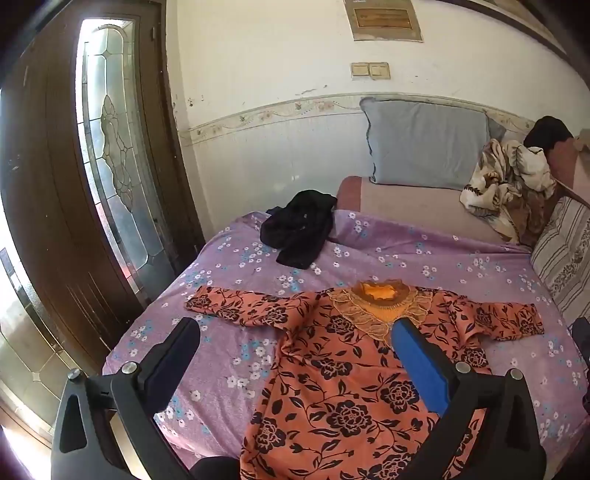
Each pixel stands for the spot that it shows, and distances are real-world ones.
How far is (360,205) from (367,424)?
0.697m

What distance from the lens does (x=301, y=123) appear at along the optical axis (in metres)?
0.931

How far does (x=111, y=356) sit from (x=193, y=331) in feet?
2.083

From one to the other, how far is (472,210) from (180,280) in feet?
3.627

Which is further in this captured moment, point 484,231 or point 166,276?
point 166,276

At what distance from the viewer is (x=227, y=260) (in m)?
0.830

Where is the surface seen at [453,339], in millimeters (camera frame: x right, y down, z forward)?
(364, 195, 395)

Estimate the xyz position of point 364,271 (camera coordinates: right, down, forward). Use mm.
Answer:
(217, 55, 677)

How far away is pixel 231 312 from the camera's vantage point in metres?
0.561

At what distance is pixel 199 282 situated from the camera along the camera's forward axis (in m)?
0.724

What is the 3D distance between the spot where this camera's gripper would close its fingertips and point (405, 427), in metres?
0.343

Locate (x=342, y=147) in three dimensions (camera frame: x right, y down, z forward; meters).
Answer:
(0.222, -0.487, 0.933)

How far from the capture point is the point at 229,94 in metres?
0.933

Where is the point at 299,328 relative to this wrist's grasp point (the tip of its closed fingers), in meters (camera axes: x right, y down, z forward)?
(0.012, 0.126, 0.342)

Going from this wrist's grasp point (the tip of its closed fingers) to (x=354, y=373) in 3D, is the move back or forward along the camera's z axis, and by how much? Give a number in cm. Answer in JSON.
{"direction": "forward", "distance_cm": 24.7}

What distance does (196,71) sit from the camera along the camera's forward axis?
0.884 metres

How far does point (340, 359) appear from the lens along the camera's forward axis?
422 mm

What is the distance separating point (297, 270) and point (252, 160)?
2.267 ft

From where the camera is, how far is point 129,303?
83.6cm

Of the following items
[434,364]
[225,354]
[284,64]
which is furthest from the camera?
[284,64]

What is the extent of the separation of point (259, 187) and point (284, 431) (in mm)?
1111

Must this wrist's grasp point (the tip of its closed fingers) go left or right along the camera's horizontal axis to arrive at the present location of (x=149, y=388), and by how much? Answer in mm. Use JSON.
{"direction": "left", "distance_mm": 50}

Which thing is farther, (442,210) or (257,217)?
(257,217)

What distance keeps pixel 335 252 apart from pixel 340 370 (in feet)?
1.479

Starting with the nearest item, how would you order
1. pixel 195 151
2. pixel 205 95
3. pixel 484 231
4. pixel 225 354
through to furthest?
1. pixel 225 354
2. pixel 484 231
3. pixel 205 95
4. pixel 195 151

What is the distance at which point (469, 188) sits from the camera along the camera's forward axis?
631 mm

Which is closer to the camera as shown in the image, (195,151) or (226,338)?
(226,338)
